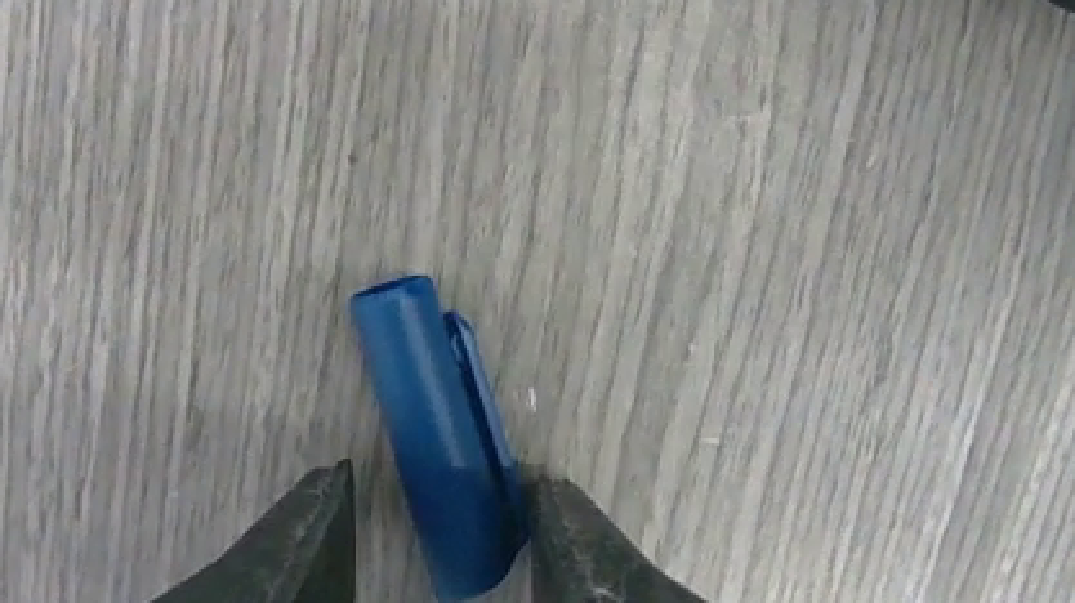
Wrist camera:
(1) Quick check: width of the blue cap at (429,423) (inches)? Just the number.
Solution: 0.6
(2) I'm curious how long the blue cap at (429,423) is. Give it in inches. Just the number.
Solution: 1.7
